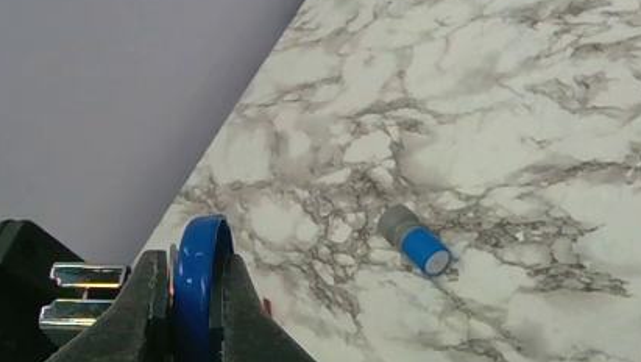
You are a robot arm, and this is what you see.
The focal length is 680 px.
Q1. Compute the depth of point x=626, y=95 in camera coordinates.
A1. Roughly 0.558 m.

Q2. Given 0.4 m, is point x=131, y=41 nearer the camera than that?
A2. no

